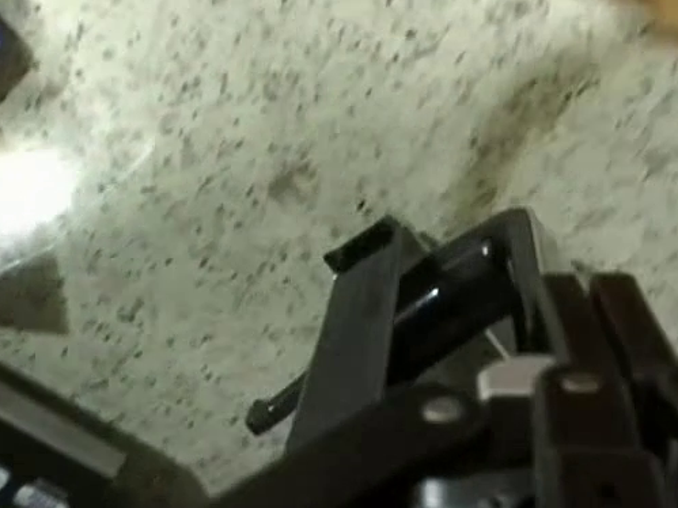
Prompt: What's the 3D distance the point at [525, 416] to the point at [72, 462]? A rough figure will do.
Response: Approx. 0.26 m

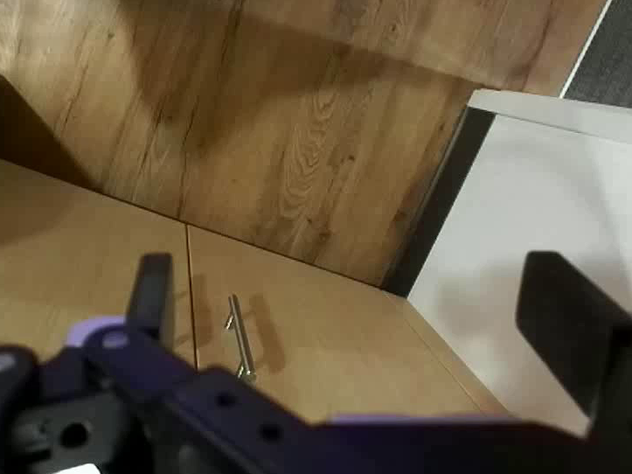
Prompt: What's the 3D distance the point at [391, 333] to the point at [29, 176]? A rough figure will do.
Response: Approx. 0.67 m

